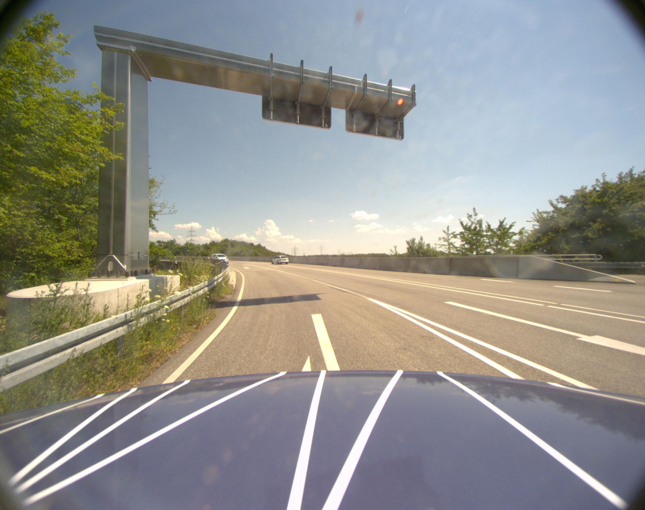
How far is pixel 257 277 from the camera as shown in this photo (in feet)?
57.9

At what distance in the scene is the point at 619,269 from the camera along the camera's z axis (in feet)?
40.1

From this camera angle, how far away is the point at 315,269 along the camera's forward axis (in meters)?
25.3

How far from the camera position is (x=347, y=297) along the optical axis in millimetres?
8738

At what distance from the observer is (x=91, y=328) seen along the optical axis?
12.2 ft

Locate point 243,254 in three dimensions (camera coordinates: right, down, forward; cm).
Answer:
(-2635, -98, 7490)

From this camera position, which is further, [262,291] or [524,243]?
[524,243]

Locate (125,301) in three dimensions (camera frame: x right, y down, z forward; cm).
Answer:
(-488, 108, 558)

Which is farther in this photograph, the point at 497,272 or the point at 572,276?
the point at 497,272

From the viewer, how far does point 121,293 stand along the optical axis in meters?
5.43

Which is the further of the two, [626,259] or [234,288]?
[626,259]

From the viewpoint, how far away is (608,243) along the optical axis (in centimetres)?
1298

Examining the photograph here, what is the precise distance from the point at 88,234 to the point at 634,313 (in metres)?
19.2

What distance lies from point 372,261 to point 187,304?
18779 mm

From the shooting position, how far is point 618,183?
47.4ft

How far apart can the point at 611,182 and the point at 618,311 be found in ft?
55.2

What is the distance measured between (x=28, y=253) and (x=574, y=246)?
94.0 ft

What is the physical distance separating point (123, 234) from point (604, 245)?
940 inches

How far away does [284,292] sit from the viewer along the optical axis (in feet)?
34.3

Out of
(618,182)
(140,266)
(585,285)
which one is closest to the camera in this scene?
(140,266)

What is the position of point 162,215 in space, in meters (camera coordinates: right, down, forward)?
(-10.24, -2.65, 14.41)

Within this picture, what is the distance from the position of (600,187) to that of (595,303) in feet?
47.2

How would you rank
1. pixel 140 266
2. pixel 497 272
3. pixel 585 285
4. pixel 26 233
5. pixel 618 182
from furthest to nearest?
pixel 618 182
pixel 497 272
pixel 585 285
pixel 26 233
pixel 140 266
